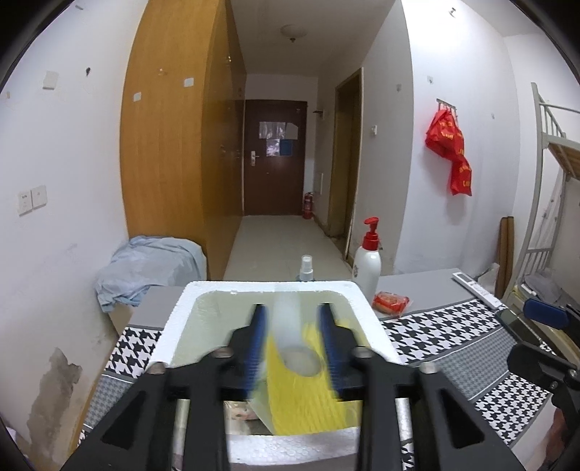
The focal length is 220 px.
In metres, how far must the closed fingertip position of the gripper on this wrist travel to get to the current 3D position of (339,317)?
0.09

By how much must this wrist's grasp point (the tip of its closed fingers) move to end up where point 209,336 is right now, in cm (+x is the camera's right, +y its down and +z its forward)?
(-8.5, 5.2, 7.7)

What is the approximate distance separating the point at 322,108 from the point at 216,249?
8.856 feet

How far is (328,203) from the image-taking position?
291.3 centimetres

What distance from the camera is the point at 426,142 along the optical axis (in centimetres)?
110.1

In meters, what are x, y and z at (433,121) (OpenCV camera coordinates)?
(0.903, -0.828, 1.027)

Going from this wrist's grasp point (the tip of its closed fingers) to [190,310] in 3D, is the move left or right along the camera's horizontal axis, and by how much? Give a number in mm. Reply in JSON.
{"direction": "left", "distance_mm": 88}

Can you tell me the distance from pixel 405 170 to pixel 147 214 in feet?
5.57

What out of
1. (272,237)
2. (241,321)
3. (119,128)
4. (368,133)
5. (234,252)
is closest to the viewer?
(241,321)

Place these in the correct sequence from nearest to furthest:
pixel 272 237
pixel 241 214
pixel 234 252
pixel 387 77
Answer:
pixel 387 77 < pixel 234 252 < pixel 272 237 < pixel 241 214

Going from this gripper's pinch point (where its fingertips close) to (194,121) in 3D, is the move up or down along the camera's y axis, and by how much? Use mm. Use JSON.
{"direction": "up", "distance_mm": 781}

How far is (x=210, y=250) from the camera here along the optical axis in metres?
1.47

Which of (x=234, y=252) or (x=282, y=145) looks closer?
(x=234, y=252)

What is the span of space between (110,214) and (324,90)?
3.26 metres

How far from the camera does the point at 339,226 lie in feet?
9.54

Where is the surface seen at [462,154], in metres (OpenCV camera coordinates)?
(1.149, -0.655, 1.065)

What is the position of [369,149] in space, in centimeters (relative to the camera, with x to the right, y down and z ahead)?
(67.3, -89.1, 170.5)

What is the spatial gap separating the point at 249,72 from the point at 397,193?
3.27 m

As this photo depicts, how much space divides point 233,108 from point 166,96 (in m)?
1.41

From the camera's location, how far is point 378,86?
1.36 meters

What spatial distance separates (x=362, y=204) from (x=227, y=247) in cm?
138.1

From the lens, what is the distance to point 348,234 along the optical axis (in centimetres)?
224.8

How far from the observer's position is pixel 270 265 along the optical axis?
2200 mm

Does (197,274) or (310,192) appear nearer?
(197,274)

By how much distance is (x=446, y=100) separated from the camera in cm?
99.2

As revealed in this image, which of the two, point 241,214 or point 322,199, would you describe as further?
point 241,214

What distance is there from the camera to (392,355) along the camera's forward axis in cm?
13.7
